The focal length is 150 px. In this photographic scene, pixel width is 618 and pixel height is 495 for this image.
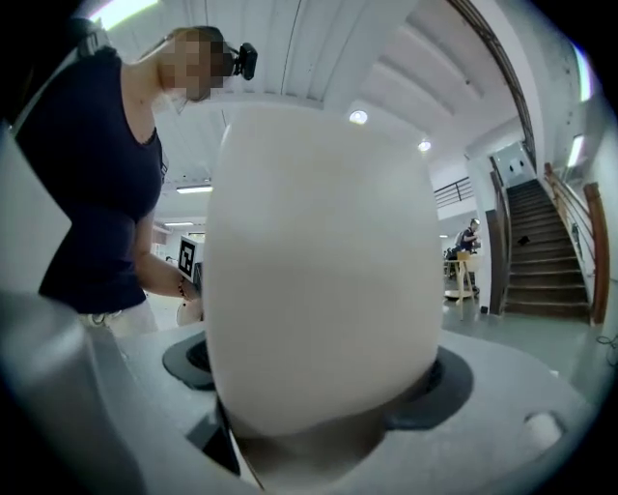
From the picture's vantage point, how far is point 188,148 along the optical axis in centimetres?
180.5
